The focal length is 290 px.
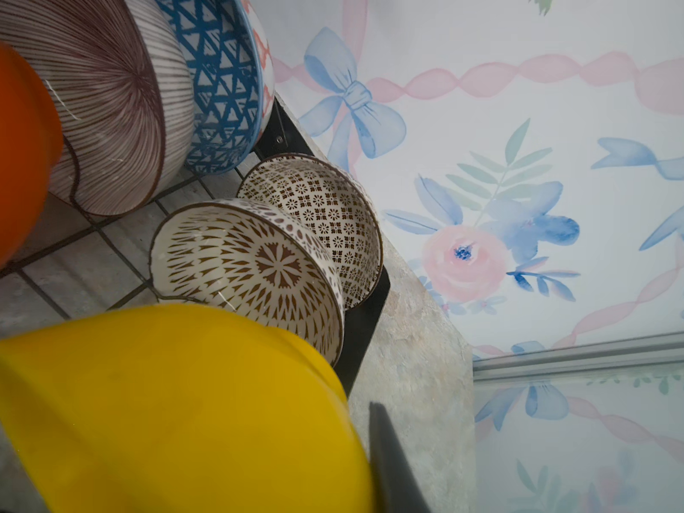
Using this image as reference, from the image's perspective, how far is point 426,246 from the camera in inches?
17.19

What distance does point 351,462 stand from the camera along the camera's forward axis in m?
0.064

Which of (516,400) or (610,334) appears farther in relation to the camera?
(516,400)

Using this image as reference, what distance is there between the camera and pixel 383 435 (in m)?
0.074

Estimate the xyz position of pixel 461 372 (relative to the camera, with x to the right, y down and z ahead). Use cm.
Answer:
(20.0, 18.2, 48.0)

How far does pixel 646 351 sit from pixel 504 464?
0.261 m

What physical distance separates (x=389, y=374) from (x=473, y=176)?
249 mm

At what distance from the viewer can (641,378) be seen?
0.415m

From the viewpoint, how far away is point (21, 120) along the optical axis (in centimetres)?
9.2

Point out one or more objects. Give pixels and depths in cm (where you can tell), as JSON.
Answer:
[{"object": "blue bowl", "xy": [224, 89]}, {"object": "brown bowl", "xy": [259, 266], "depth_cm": 19.9}, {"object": "pink bowl", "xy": [112, 111], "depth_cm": 16.7}]

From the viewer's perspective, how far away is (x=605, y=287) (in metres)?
0.394

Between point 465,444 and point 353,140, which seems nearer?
point 353,140

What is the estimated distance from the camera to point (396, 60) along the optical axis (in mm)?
303

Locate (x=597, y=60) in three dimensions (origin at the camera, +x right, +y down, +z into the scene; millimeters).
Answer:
(234, -167, 260)

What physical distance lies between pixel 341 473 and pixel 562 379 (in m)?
0.575

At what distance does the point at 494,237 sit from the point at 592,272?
13.7 centimetres

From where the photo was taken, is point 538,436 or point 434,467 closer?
point 434,467

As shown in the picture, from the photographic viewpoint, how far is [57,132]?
117mm
